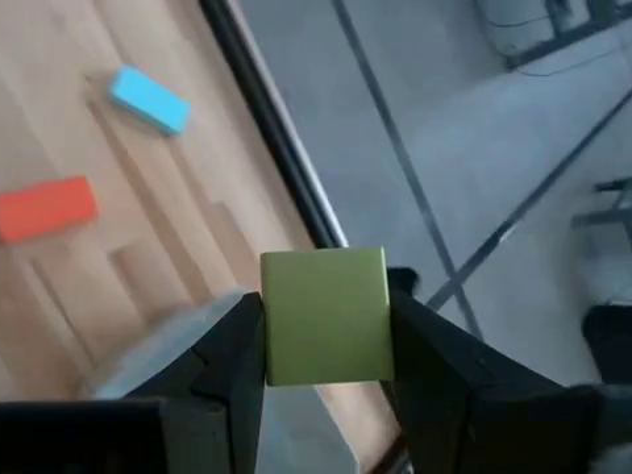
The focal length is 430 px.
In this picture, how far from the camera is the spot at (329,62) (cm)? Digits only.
182.9
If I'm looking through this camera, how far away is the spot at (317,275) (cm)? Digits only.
9.7
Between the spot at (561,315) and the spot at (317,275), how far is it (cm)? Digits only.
335.0
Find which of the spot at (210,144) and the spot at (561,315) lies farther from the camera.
spot at (561,315)
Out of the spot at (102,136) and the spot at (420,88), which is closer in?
spot at (102,136)
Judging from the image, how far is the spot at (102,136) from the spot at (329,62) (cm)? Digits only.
165.7
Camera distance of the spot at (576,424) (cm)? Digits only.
4.4
